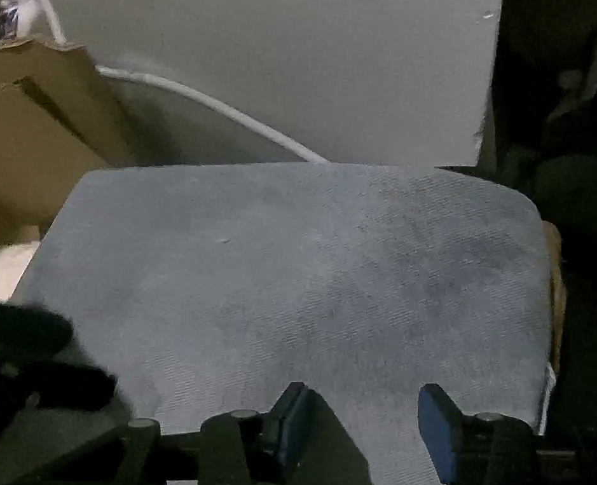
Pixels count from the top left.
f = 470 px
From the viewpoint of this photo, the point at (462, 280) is 17 centimetres away.
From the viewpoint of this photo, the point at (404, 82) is 22 centimetres away.
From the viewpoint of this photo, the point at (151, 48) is 24 centimetres away.
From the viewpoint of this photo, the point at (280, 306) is 18 centimetres away.
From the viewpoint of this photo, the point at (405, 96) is 23 centimetres away.
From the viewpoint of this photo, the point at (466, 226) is 18 centimetres away.
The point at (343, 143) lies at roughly 27 centimetres from the camera.
